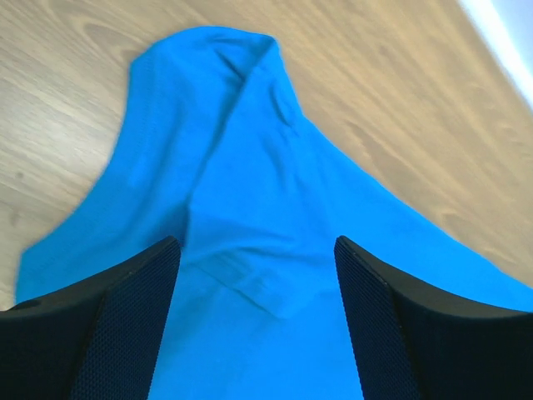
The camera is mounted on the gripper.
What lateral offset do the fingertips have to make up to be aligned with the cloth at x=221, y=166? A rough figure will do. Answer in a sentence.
The left/right gap between the gripper fingers and the cloth measures 3 cm to the left.

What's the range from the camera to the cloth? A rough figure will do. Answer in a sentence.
Looking through the camera, the cloth is about 26 cm away.

